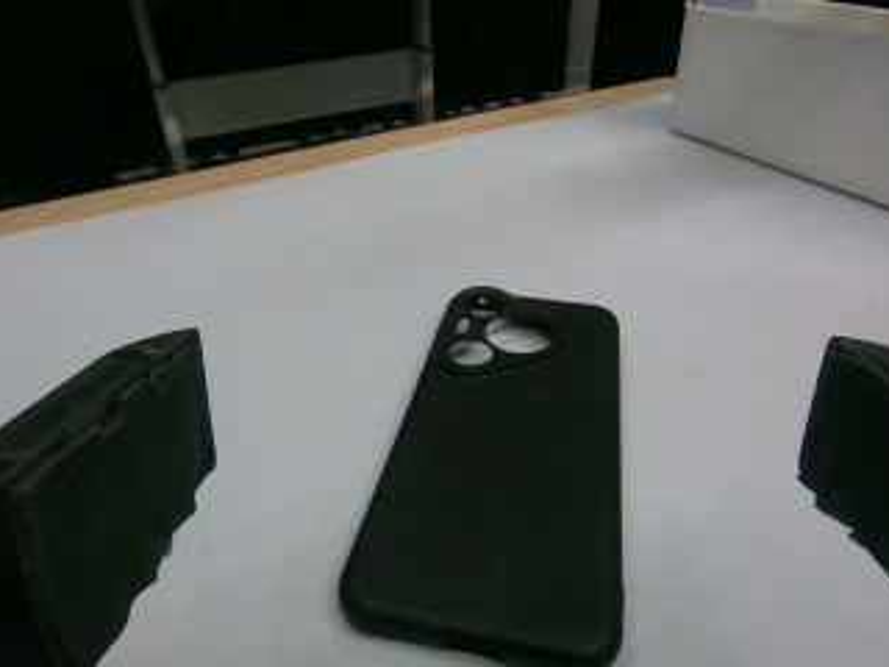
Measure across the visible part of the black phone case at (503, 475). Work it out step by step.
Actual size ~ 7.5 cm
Edge pixels: (391, 455), (620, 497)
Size in the image = sqrt((620 - 391)**2 + (497 - 455)**2) = 233 px
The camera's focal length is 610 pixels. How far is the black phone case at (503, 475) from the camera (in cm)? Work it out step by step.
Depth = focal length * actual size / size in the image = 610 * 7.5 / 233 = 19.6 cm
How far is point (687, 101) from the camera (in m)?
0.47
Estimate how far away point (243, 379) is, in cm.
25.1
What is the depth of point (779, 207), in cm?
38.3
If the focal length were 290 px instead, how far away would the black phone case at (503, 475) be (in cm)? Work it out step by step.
Depth = focal length * actual size / size in the image = 290 * 7.5 / 233 = 9.3 cm
